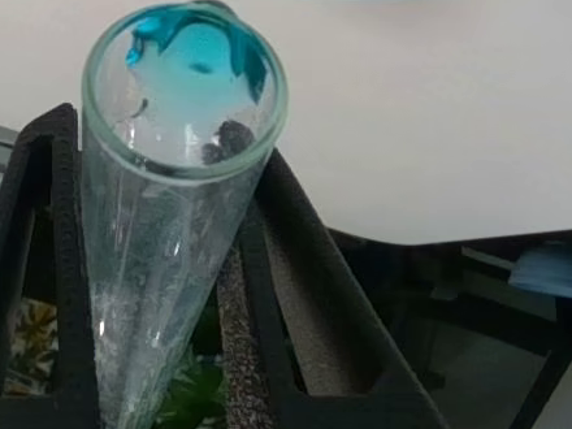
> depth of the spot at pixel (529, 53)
About 0.221 metres.
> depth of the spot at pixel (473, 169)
About 0.334 metres.
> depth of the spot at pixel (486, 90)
About 0.251 metres.
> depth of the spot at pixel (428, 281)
About 2.043 metres.
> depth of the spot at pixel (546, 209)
About 0.366 metres.
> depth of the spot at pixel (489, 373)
About 2.290 metres.
